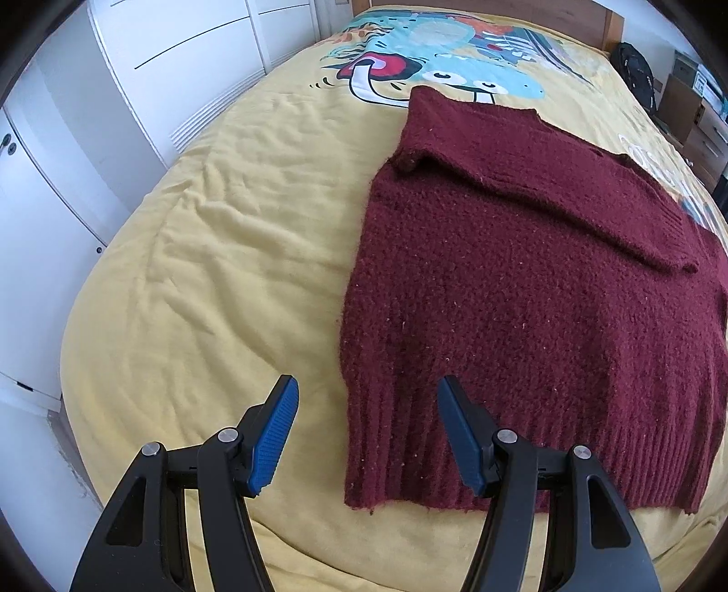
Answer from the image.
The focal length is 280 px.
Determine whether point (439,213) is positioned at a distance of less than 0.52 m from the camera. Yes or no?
Yes.
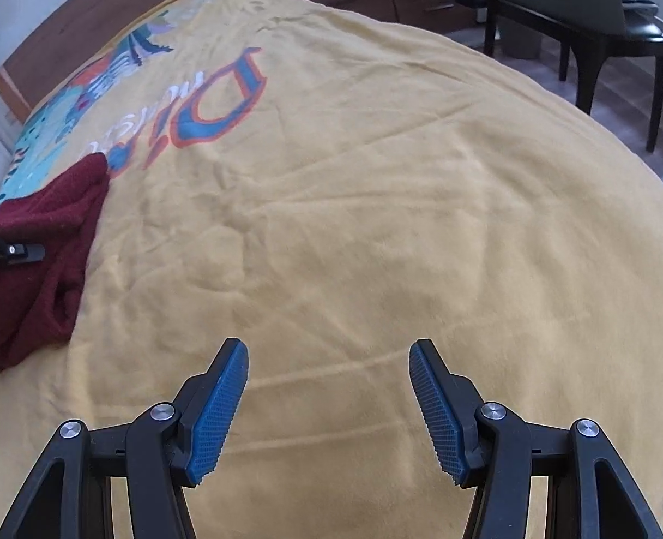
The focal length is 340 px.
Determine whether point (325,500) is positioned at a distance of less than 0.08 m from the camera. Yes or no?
No.
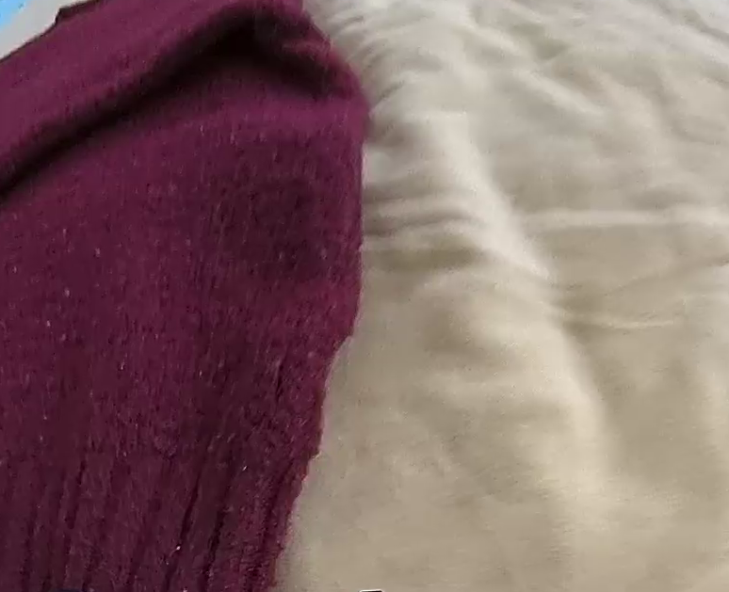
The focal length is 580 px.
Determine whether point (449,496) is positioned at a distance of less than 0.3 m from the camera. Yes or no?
Yes.
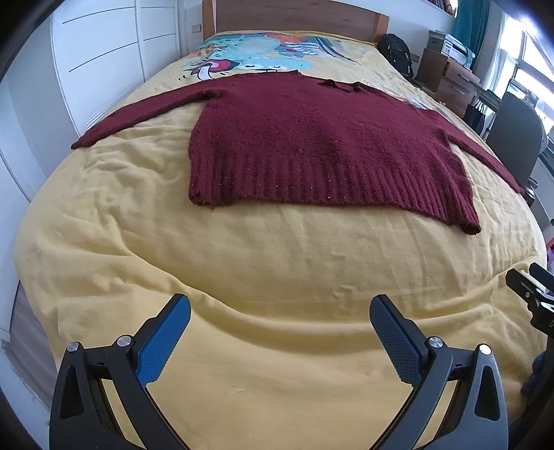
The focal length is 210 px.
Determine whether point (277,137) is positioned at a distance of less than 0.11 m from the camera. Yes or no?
No.
